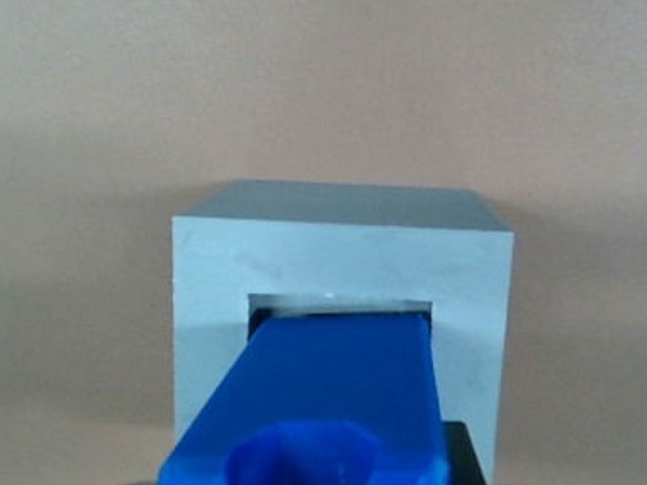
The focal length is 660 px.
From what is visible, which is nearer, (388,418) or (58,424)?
(388,418)

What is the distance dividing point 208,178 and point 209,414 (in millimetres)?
144

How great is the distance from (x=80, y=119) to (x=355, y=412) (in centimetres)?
18.1

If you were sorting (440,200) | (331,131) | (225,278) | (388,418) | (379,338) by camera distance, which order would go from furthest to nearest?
(331,131) → (440,200) → (225,278) → (379,338) → (388,418)

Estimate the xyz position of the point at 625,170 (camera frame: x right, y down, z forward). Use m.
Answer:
(0.116, -0.028, 0.241)

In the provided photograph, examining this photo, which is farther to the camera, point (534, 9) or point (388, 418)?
point (534, 9)

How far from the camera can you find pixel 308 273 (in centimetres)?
17.7

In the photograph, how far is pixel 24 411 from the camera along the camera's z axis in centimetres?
28.0

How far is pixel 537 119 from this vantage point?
0.239 m

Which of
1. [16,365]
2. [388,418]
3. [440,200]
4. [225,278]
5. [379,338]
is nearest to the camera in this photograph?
[388,418]

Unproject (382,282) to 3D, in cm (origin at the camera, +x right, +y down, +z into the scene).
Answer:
(1.6, 1.1, 17.6)

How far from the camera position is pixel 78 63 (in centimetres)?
24.6

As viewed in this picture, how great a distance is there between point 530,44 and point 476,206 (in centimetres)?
6.8

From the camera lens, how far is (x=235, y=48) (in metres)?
0.241

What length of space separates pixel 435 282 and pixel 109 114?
0.476 feet

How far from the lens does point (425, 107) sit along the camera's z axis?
0.790ft

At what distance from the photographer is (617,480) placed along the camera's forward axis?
27.0cm

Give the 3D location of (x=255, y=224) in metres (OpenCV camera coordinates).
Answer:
(-0.017, -0.005, 0.175)

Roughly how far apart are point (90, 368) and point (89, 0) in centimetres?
14.2

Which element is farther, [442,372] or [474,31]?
[474,31]

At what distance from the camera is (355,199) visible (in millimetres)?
215

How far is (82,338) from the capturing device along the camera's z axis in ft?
0.889

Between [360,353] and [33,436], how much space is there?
0.192m
